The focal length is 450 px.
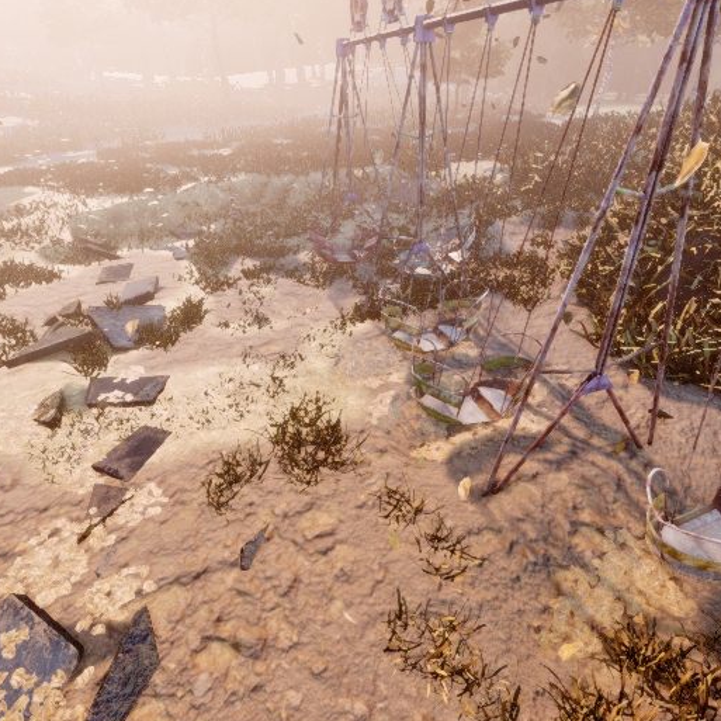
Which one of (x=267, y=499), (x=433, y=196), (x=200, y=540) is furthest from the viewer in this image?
(x=433, y=196)

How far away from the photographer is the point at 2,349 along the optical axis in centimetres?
1063

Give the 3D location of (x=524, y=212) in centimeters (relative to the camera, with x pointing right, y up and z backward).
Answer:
(653, 587, -1765)

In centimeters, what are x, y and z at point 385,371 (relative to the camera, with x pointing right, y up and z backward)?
(56, -24, -997)

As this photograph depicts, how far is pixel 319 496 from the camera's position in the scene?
681 centimetres

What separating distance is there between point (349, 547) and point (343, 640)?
116 cm

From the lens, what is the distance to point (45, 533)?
6.47 meters

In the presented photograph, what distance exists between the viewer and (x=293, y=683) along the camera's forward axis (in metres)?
4.78

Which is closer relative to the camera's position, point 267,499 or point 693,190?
point 267,499

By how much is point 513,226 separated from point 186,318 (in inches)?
499

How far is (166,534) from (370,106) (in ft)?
194

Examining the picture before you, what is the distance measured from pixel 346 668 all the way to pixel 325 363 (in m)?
6.07

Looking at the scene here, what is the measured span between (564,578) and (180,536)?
205 inches

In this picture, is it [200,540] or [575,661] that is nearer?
[575,661]

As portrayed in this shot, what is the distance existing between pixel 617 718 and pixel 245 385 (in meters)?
7.50

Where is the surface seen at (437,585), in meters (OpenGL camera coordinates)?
(0.95, -2.76, -5.58)

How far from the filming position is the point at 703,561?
4.87 meters

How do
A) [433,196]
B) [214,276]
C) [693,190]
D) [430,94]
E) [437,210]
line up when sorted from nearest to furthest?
[693,190] → [214,276] → [437,210] → [433,196] → [430,94]

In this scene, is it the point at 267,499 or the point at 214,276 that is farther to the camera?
the point at 214,276

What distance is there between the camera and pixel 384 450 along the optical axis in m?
7.65

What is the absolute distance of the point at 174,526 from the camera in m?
6.50

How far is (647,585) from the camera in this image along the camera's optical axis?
588 cm

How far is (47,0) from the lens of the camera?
173 ft
